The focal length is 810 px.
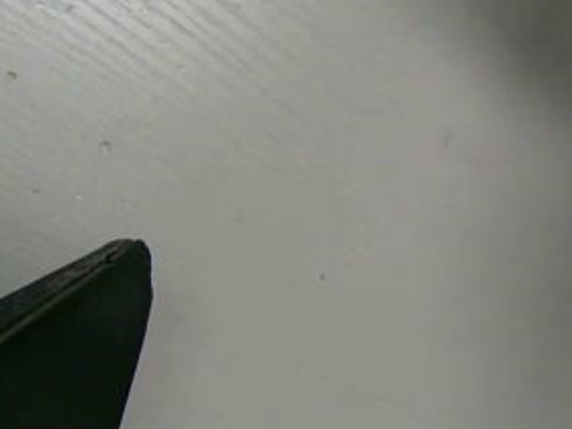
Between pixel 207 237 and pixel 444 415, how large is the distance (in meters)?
0.154

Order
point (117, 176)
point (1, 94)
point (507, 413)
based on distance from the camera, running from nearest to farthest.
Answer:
point (1, 94), point (117, 176), point (507, 413)

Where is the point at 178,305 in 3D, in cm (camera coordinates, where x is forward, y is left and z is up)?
(28.3, 3.5, -3.1)

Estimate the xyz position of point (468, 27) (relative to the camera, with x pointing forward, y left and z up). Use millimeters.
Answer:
(323, -76, 77)

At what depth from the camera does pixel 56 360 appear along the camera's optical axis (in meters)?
0.116

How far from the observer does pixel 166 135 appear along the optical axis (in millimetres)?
267

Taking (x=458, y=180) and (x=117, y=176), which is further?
(x=458, y=180)

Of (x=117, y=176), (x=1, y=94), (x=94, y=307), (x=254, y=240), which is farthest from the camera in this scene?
(x=254, y=240)

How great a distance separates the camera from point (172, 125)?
26.7 cm

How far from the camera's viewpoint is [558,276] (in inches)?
15.25

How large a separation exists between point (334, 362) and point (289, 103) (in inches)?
4.21

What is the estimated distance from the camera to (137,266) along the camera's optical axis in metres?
0.151

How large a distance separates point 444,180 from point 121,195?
0.138 m

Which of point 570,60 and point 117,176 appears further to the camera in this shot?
point 570,60

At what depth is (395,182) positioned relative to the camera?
320 millimetres

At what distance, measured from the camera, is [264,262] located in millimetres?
296

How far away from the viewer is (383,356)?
337 mm

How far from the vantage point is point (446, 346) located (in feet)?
1.169

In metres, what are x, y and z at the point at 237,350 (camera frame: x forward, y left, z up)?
(0.299, 0.016, -0.049)

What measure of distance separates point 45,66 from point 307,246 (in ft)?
0.374

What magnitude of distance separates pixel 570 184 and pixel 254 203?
0.571 feet

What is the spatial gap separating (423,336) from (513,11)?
14.6cm

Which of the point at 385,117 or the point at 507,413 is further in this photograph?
the point at 507,413
